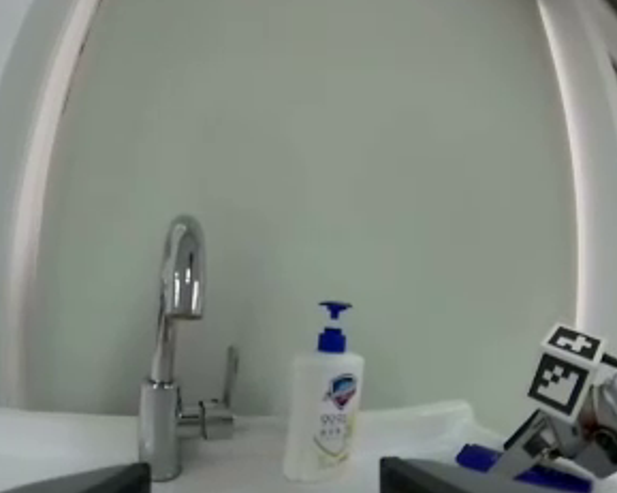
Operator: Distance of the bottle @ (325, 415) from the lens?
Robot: Around 11.8 inches.
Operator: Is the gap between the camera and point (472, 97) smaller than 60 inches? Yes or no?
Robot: Yes.
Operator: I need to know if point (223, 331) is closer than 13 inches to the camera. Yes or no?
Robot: No.
